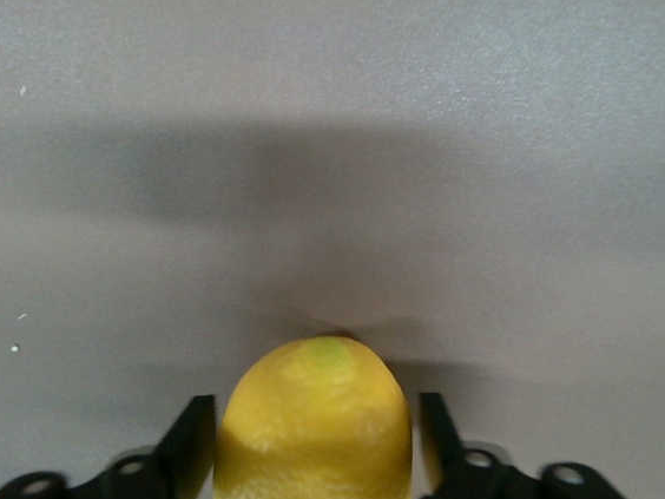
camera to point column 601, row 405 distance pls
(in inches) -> Point column 601, row 405 sits about 6.3 inches away.
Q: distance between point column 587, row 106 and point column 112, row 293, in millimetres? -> Approximately 174 millimetres.
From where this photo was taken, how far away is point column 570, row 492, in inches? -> 3.7 inches.
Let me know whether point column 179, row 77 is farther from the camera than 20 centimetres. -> no
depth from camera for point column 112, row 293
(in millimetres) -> Roughly 172 millimetres.
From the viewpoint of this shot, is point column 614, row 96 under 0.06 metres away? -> no
